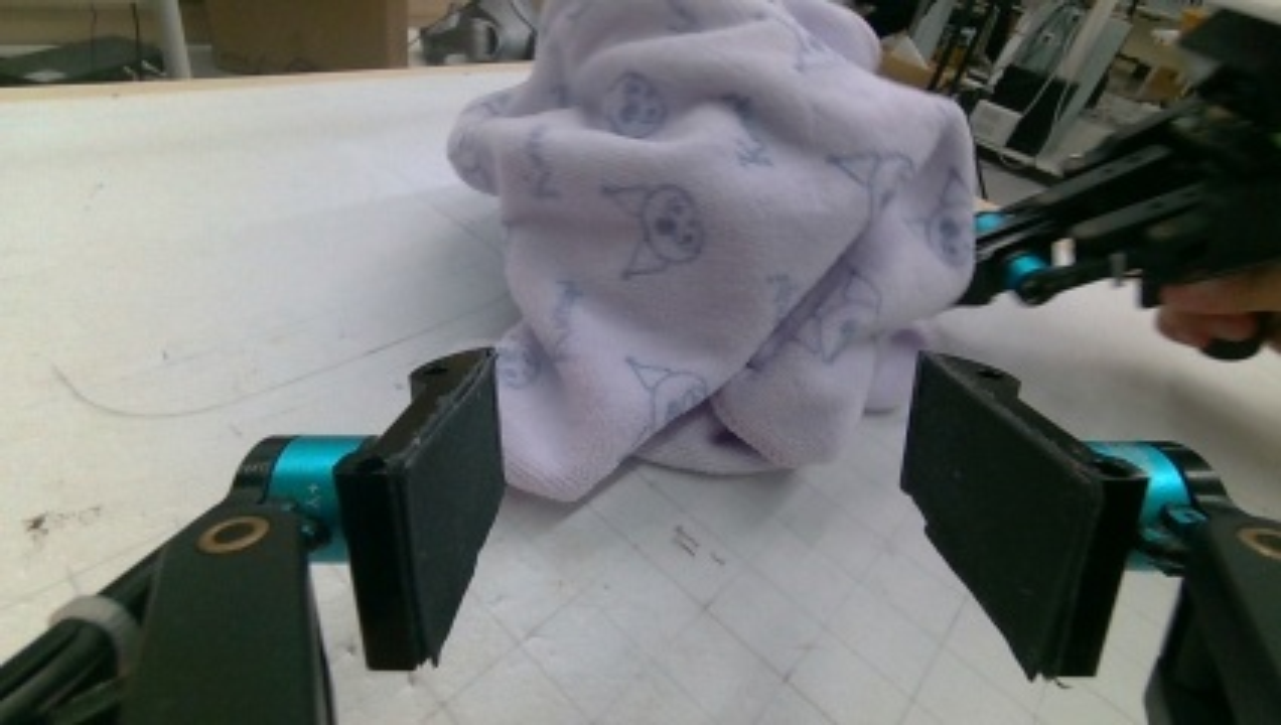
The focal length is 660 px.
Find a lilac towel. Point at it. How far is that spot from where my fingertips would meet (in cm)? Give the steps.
Where the fingertips would meet: pixel (697, 405), depth: about 11.4 cm
Lilac towel: pixel (726, 179), depth: about 15.9 cm
Forward = object depth - fingertip depth = 15.9 - 11.4 = 4.5 cm
Right of the fingertips: about 1.1 cm
Down from the fingertips: about -5.2 cm
Distance = sqrt(forward^2 + right^2 + down^2) = sqrt(4.5^2 + 1.1^2 + (-5.2)^2) = 7.0 cm
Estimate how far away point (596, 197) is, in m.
0.170
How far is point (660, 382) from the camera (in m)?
0.170
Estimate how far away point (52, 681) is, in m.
0.054
